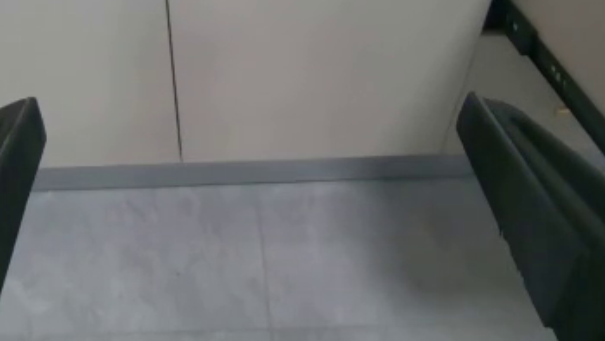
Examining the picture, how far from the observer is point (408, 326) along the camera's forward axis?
86.9 centimetres

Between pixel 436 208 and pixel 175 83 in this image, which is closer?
pixel 175 83

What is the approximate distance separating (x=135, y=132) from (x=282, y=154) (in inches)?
9.42

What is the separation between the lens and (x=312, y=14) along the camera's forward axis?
0.721 m

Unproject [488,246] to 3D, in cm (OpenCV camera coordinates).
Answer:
(29.8, 12.2, 98.7)

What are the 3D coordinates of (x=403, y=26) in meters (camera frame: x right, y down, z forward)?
(0.129, -0.189, 0.755)

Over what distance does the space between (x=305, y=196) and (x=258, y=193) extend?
0.288 feet

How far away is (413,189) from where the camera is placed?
108.3cm

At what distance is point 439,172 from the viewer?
110.5 centimetres

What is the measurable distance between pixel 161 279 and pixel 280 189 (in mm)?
290

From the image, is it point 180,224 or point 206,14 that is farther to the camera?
point 180,224

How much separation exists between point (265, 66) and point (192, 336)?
1.347ft

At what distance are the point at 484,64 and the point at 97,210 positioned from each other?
701 millimetres

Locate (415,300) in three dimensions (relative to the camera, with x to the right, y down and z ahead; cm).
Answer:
(16.6, 19.5, 90.4)

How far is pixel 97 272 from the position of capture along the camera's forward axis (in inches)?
35.83

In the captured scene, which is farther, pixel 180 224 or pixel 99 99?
pixel 180 224

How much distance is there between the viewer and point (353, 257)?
37.82 inches

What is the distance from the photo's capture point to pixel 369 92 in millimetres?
840

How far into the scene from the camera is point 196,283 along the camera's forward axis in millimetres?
906

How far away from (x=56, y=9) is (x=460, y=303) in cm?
71.8

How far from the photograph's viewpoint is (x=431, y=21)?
0.754 metres
